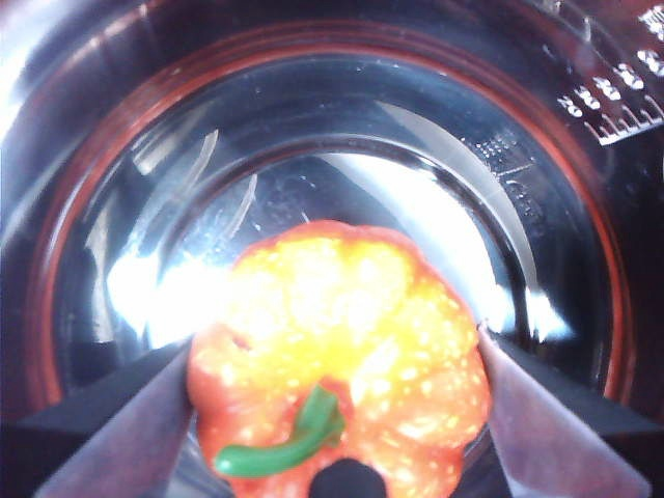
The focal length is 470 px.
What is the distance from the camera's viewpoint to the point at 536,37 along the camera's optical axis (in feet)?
0.387

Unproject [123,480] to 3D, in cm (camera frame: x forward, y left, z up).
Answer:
(8.5, 3.9, -4.2)

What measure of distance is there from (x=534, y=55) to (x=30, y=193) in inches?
5.23

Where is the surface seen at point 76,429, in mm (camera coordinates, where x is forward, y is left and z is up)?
(76, 43, -29)

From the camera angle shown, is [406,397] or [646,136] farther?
[646,136]

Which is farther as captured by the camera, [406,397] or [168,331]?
[168,331]

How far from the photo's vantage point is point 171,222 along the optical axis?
0.511 ft

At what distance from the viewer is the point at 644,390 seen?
0.433ft

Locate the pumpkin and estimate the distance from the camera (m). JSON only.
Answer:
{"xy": [336, 353], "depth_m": 0.099}

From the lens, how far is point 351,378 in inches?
3.94

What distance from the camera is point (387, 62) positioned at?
5.59 inches

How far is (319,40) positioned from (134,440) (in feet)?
0.360

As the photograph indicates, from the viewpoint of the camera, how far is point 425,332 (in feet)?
0.332

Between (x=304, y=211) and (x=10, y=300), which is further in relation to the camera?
(x=304, y=211)

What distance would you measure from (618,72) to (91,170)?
138mm

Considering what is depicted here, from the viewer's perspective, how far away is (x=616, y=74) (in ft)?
0.373

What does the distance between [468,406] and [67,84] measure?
116mm

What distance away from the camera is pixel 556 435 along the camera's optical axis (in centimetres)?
8.8
